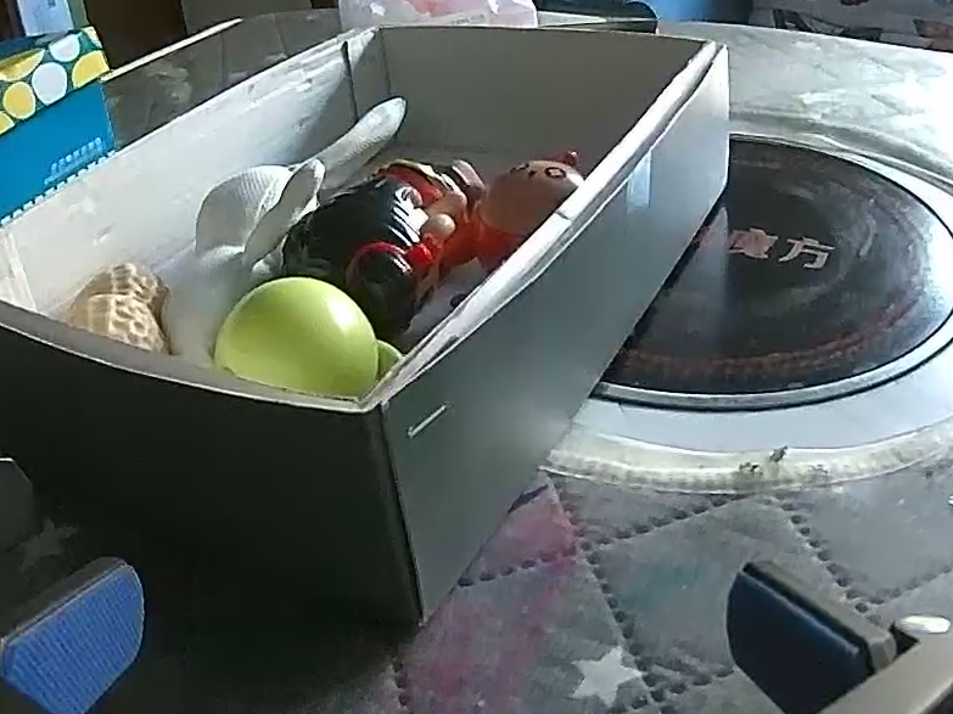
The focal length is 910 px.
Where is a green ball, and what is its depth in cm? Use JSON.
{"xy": [296, 332], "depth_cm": 26.1}
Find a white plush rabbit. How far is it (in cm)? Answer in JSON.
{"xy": [214, 277], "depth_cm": 30.6}
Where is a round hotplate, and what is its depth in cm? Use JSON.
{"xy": [823, 282], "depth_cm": 34.0}
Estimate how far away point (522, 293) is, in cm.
22.6
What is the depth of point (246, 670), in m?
0.216
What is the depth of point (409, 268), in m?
0.284
